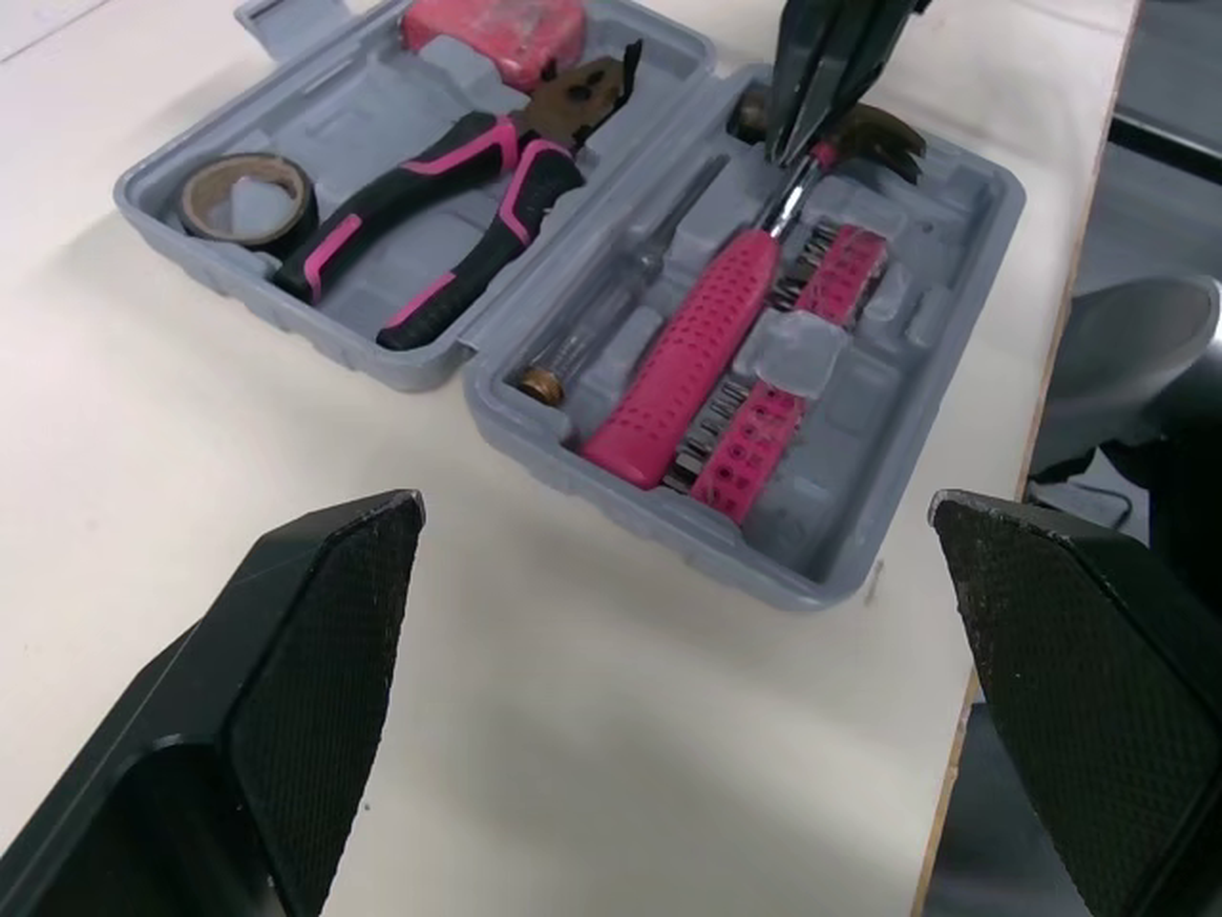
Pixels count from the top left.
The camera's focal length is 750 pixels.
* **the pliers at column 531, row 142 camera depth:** 25 centimeters
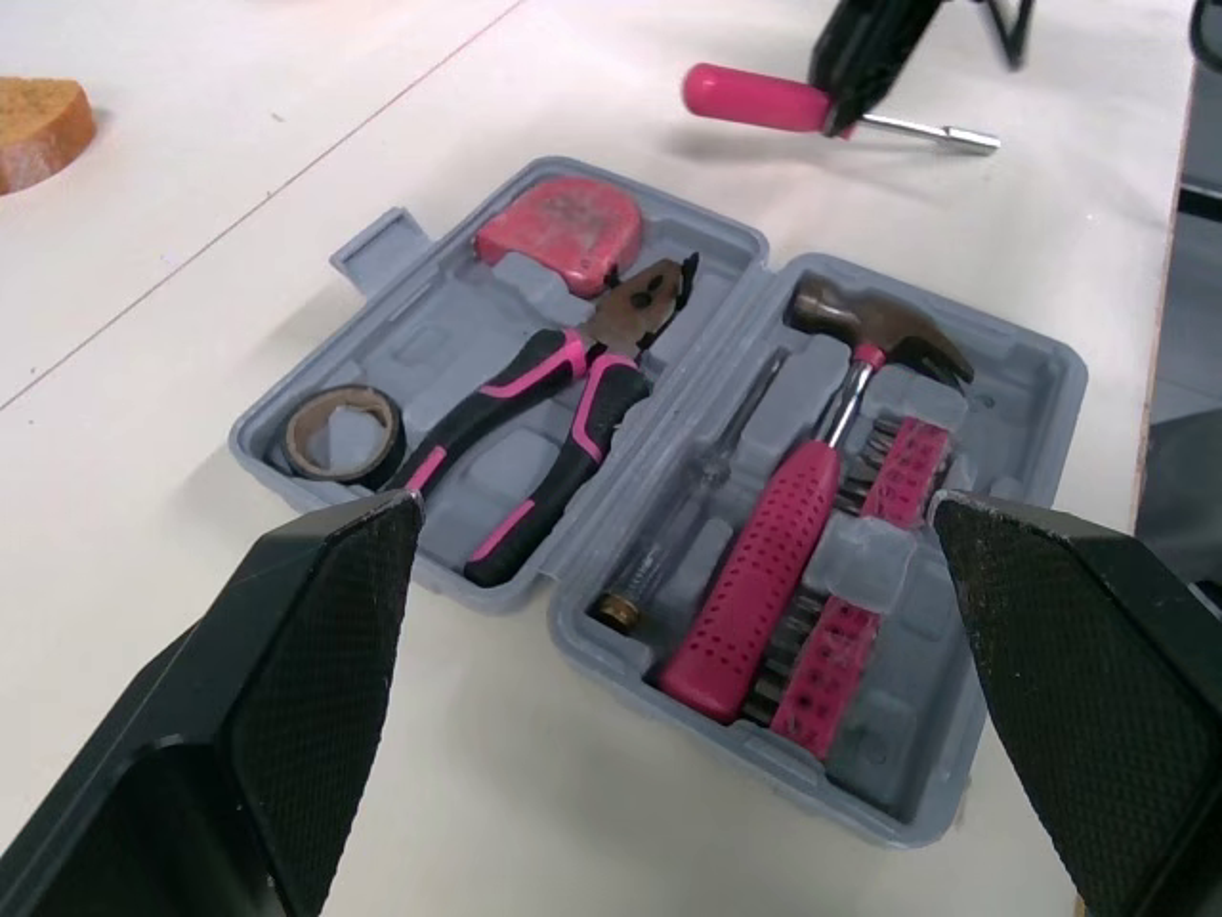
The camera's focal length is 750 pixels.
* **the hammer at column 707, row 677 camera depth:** 21 centimeters
